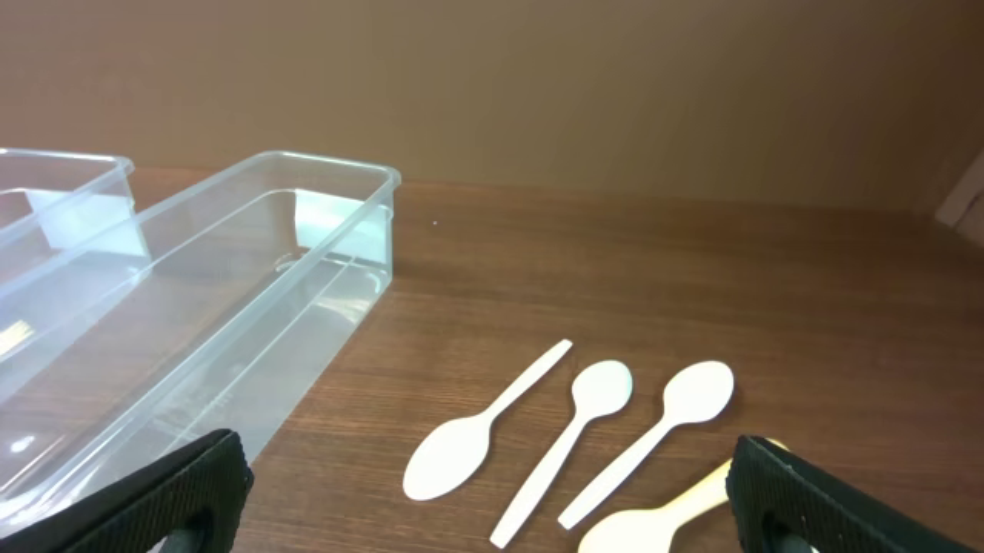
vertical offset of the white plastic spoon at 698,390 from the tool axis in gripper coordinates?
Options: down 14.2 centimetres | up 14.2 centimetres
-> down 14.2 centimetres
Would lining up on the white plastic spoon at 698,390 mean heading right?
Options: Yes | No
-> Yes
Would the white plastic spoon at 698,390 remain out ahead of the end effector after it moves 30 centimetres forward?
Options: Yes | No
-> No
